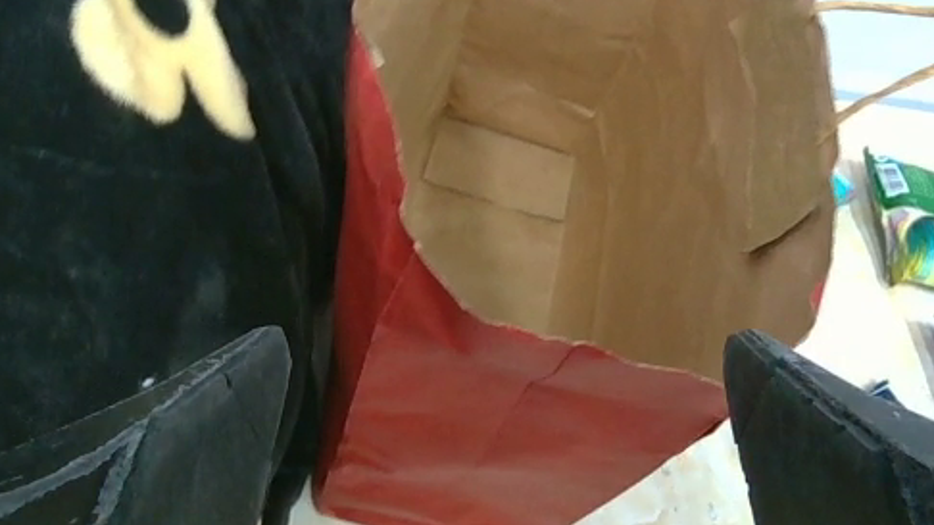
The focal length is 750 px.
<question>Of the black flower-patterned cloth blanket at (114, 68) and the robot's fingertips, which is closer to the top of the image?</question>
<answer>the black flower-patterned cloth blanket at (114, 68)</answer>
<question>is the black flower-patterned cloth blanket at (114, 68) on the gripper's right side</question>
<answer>no</answer>
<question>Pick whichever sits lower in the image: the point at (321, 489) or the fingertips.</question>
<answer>the point at (321, 489)</answer>
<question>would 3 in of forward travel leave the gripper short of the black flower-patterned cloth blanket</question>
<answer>yes</answer>
